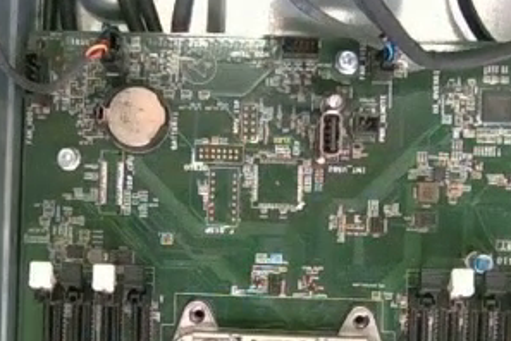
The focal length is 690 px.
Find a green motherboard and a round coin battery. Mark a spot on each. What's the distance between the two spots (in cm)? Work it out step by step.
Green motherboard: at (262, 188), depth ≈ 23.4 cm
Round coin battery: at (140, 114), depth ≈ 22.9 cm
Difference in the image plane ≈ 4.8 cm
Depth difference = 23.4 − 22.9 = 0.5 cm
Total distance = √(difference in the image plane² + depth difference²) = √(4.8² + 0.5²) = 4.8 cm
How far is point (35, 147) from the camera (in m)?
0.236
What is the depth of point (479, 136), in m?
0.232
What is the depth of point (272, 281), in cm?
23.4
